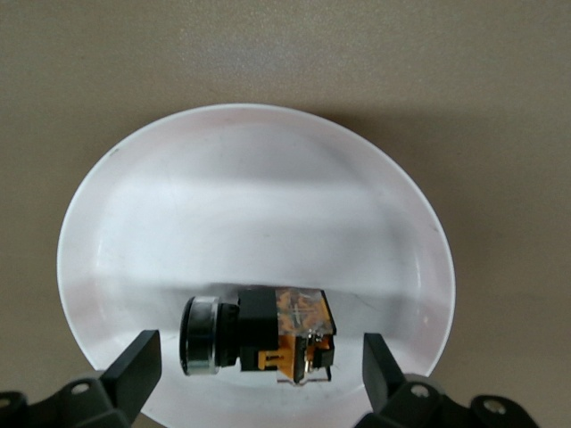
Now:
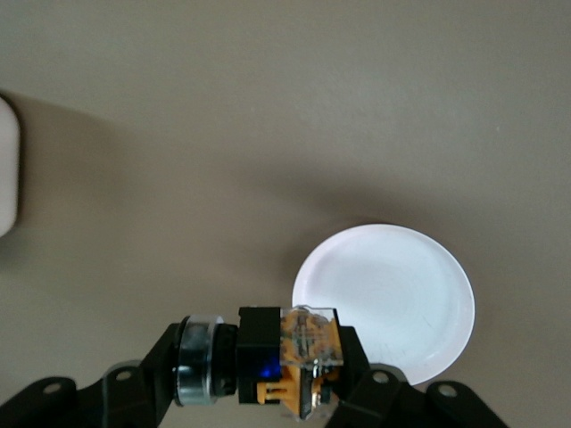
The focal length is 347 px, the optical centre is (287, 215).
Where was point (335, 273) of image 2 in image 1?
[151, 255]
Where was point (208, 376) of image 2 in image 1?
moved
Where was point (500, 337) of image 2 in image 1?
[513, 291]
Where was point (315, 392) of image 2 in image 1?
moved
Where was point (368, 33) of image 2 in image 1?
out of view
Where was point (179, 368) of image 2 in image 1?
on the gripper
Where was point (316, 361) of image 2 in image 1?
moved
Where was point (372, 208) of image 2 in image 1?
[169, 88]
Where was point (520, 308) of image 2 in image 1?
[543, 221]
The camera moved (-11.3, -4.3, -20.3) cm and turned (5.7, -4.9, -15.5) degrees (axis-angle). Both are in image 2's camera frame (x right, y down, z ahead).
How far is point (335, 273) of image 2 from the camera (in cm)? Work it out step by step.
Match in image 1: (151, 255)
Lens distortion: small
Corrected for the turn = (151, 255) rotated by (-5.7, 4.9, 15.5) degrees = (172, 255)
Parallax in x = 172 - 335 = -163 px
Pixels from centre = 172 - 287 = -115 px
Depth = (focal length × move right - pixels from centre × move ahead) / parallax = (347 × (-11.3) - (-115) × (-20.3)) / (-163) = (-3921.1 - 2334.5) / (-163) = -6255.6 / (-163) = 38.4 cm
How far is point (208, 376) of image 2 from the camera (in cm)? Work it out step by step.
Match in image 1: it moved, so can't triangulate
Estimated depth ≈ 12.7 cm
